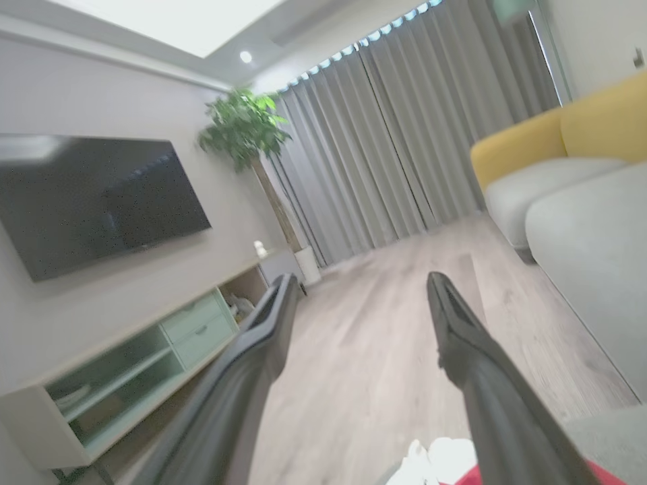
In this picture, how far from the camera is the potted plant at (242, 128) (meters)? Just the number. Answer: 3.02
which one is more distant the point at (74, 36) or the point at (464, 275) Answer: point at (74, 36)
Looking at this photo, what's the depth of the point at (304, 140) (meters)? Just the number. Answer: 3.81
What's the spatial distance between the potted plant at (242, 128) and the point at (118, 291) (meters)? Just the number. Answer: 1.72
